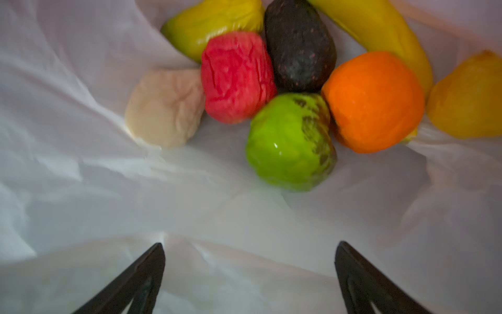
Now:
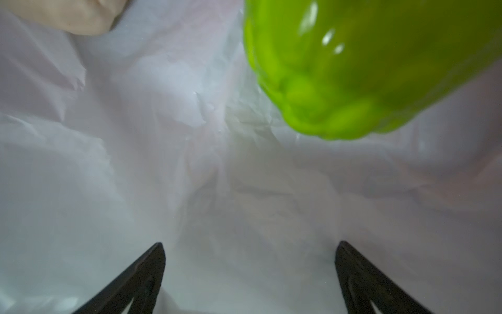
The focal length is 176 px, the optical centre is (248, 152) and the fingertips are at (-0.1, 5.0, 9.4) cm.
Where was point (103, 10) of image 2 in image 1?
[176, 131]
